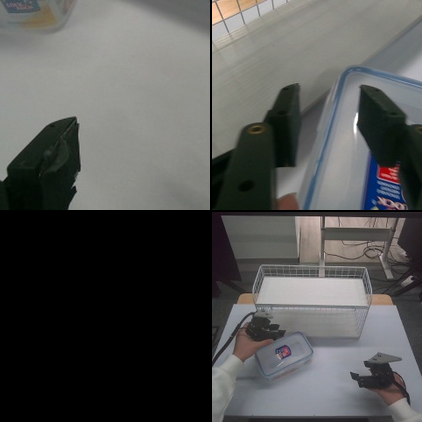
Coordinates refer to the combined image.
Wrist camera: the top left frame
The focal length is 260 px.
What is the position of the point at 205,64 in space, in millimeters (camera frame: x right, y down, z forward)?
(78, -31, 192)

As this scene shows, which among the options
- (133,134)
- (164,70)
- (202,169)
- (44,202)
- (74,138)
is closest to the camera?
(44,202)

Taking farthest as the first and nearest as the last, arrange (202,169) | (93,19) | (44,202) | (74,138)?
(93,19) > (202,169) > (74,138) > (44,202)

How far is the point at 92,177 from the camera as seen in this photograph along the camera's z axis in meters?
0.164

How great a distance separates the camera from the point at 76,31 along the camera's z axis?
0.245 metres

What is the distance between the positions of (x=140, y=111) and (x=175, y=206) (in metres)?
0.070

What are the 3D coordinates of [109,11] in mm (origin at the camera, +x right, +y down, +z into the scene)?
(6, -89, 251)

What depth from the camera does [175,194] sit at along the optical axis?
0.480 ft

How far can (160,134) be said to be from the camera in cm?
16.9

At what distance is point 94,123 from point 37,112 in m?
0.047

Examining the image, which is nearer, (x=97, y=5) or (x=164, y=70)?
(x=164, y=70)

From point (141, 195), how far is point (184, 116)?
60mm

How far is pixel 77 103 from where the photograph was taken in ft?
0.653

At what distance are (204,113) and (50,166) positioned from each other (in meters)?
0.127

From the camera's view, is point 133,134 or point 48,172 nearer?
point 48,172

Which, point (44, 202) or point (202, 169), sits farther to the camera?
point (202, 169)

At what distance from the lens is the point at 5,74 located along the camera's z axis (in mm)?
232

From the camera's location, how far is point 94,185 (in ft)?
0.528

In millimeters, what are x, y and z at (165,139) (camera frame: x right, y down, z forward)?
(40, 23, 167)

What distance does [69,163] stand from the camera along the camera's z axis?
3.43 inches

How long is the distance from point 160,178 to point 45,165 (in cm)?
9.9

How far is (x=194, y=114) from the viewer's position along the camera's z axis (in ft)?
0.563

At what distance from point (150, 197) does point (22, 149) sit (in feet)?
0.314
